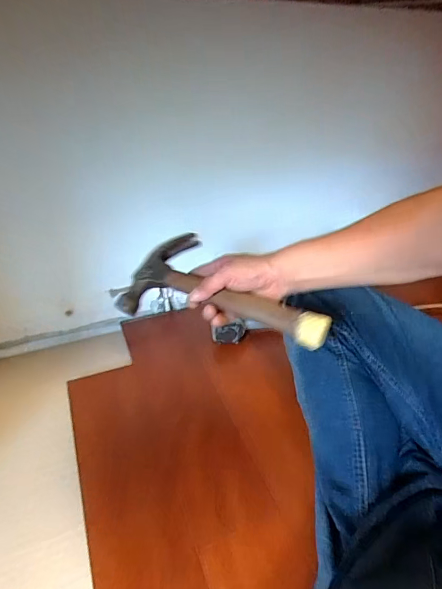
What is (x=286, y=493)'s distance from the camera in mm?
535

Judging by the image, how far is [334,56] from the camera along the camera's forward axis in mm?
782

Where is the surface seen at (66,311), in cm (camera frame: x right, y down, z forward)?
(-32.6, 3.5, 77.9)

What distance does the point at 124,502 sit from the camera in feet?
1.663

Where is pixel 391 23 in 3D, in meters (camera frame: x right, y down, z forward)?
(0.361, -0.574, 0.778)

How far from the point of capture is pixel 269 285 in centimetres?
48.1

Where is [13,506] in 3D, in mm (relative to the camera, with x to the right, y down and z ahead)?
(-295, 302, 524)

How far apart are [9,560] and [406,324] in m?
0.613

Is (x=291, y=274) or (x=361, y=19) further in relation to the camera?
(x=361, y=19)

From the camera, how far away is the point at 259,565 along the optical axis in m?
0.464

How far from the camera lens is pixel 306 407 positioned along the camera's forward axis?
53.8 centimetres

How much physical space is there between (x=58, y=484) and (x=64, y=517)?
0.185 ft

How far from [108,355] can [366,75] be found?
88.6 cm

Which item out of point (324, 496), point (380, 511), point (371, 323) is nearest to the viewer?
point (380, 511)

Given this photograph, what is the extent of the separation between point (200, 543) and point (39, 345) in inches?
20.68

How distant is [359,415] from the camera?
0.480 metres

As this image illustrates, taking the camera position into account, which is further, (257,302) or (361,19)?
(361,19)

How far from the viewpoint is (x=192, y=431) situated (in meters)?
0.601

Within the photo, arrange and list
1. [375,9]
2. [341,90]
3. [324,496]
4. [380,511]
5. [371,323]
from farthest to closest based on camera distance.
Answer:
[341,90]
[375,9]
[371,323]
[324,496]
[380,511]

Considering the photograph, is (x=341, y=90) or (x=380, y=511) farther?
(x=341, y=90)

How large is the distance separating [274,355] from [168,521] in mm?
367

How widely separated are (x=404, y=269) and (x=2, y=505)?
2.081 ft

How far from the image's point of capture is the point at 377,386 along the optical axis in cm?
49.7
